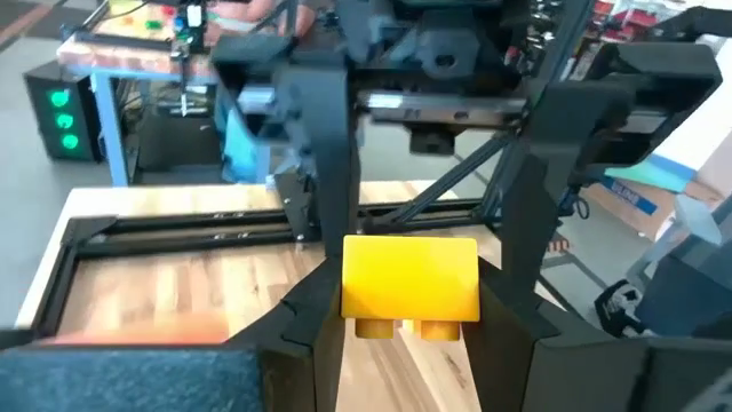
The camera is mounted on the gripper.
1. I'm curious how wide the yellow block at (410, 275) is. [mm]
~20 mm
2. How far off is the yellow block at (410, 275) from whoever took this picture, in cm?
~9.3 cm
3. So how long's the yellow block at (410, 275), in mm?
~33 mm
